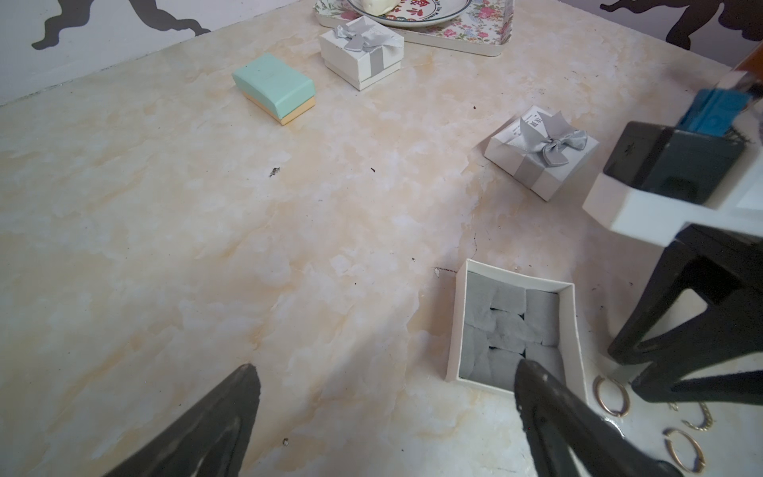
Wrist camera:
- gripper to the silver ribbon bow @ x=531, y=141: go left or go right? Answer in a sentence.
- In the photo, the silver ribbon bow @ x=531, y=141 is found to the right of the gripper.
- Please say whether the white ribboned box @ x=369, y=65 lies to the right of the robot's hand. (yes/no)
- No
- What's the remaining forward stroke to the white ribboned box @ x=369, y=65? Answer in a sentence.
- Ignoring sideways offset, the white ribboned box @ x=369, y=65 is ahead of the fingertips along the approach axis by 30.3 centimetres.
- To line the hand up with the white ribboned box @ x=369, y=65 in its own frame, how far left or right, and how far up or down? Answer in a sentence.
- To line the gripper up with the white ribboned box @ x=369, y=65 in its own frame, it should move 1.8 centimetres left and 10.6 centimetres up.
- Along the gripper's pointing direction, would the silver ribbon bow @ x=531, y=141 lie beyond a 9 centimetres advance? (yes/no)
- Yes
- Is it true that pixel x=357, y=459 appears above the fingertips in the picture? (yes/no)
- No.
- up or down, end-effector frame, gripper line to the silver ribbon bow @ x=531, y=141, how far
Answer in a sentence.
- In the gripper frame, the vertical correction needed to align with the silver ribbon bow @ x=531, y=141 is 4.3 centimetres up.
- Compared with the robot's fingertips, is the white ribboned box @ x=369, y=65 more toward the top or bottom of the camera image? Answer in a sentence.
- The white ribboned box @ x=369, y=65 is nearer the top of the camera image than the robot's fingertips.
